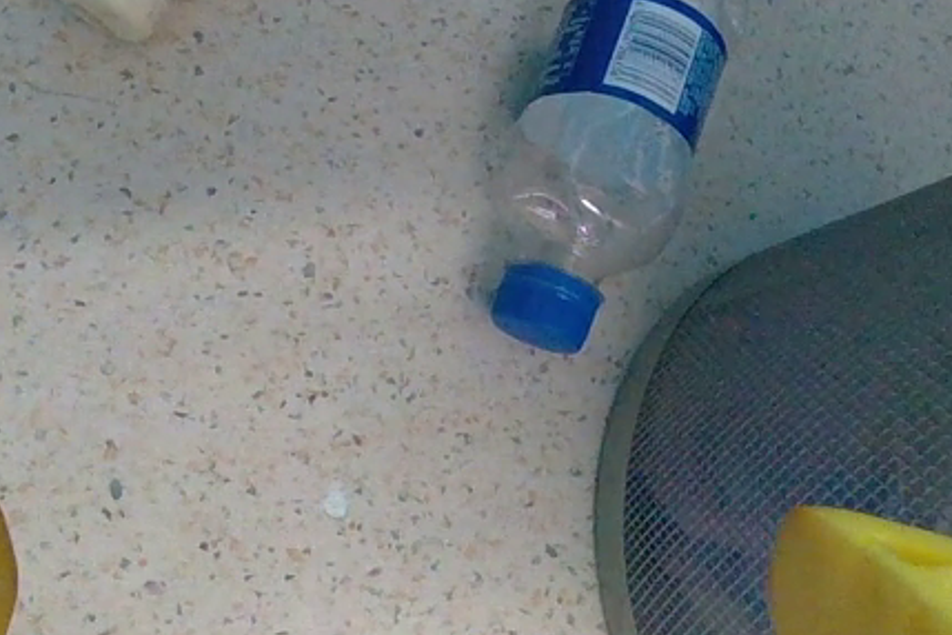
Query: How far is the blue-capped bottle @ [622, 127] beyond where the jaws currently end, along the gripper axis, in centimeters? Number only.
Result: 17.9
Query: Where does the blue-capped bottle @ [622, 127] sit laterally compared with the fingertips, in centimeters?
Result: right by 6.9
